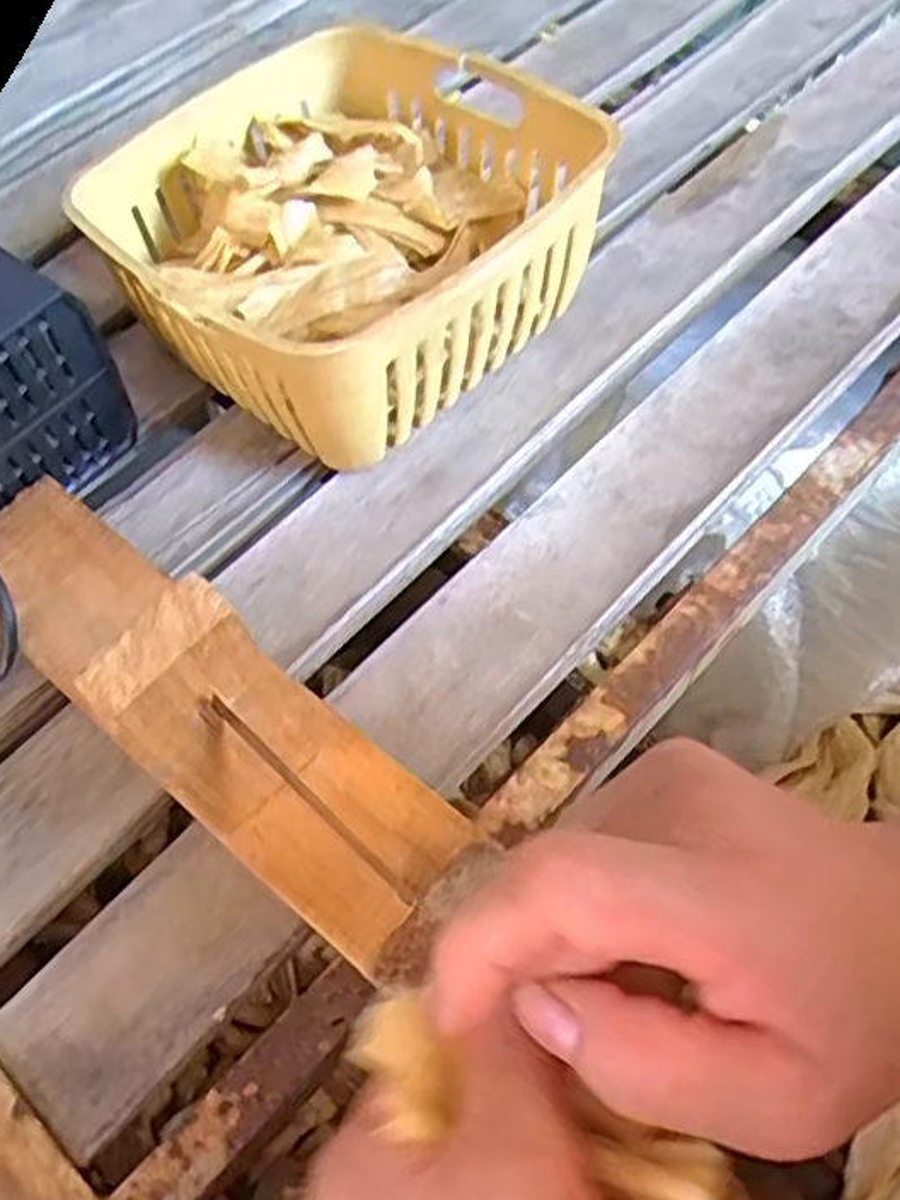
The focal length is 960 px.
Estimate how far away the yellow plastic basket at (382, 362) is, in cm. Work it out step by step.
Edge pixels: (201, 380), (573, 95)
Real size ≈ 20.8 cm
Size in pixels = √((573 - 201)² + (380 - 95)²) = 469 px
Depth = focal length × real size / size in pixels = 960 × 20.8 / 469 = 42.6 cm
